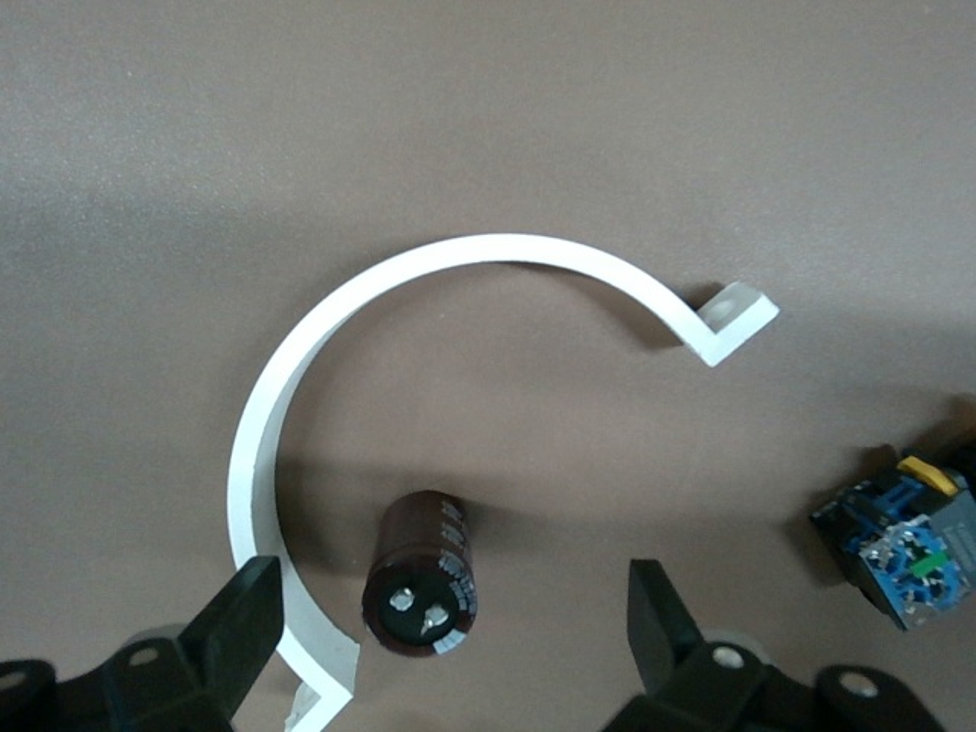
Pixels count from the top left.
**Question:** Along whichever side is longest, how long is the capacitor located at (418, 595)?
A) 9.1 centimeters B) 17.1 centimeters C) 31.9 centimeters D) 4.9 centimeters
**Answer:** D

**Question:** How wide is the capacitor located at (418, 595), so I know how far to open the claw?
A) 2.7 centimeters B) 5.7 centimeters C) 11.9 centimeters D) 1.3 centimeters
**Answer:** A

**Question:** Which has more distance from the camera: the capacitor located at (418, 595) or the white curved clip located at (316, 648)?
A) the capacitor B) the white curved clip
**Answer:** B

